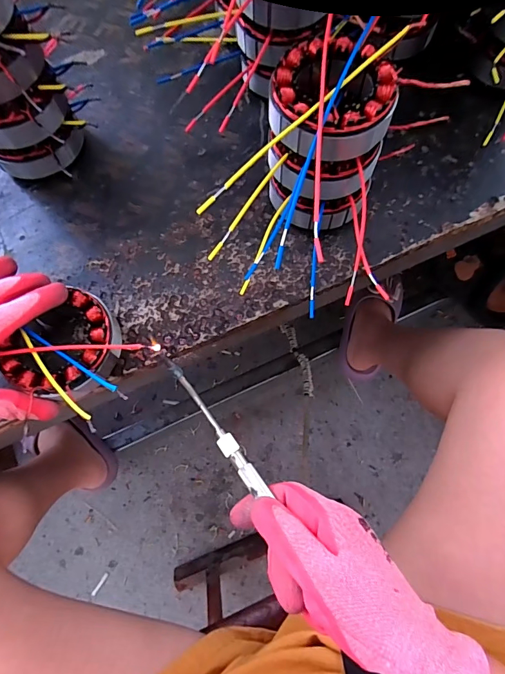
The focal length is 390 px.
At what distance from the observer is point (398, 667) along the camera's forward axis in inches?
7.66

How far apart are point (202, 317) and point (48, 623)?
0.894 feet

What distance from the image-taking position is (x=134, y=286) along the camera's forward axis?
347 mm

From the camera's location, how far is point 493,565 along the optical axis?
0.290 m

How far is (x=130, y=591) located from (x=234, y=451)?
0.679 meters

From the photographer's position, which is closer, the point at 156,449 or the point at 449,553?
the point at 449,553

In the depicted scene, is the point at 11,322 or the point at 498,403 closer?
the point at 11,322

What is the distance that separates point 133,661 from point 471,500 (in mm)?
307

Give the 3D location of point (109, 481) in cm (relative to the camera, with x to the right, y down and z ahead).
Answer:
(-24.3, 24.6, 66.7)

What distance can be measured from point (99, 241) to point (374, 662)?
14.25 inches

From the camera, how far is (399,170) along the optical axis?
382 mm

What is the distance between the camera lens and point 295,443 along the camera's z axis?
0.841 m

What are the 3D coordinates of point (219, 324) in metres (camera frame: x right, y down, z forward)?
(-0.028, -0.011, 0.334)

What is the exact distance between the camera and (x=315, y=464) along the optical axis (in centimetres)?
82.9

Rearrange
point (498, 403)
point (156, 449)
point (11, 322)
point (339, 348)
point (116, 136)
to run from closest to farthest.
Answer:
point (11, 322)
point (498, 403)
point (116, 136)
point (339, 348)
point (156, 449)

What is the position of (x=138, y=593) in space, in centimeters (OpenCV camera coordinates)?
(-22.3, 50.1, 76.4)

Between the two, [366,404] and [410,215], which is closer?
[410,215]

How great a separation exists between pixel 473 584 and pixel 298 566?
0.172 metres

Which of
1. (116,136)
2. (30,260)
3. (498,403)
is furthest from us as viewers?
(116,136)

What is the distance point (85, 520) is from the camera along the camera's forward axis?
806 millimetres

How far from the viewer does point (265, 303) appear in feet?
1.115

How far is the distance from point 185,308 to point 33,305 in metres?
0.115

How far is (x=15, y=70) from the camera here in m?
0.285
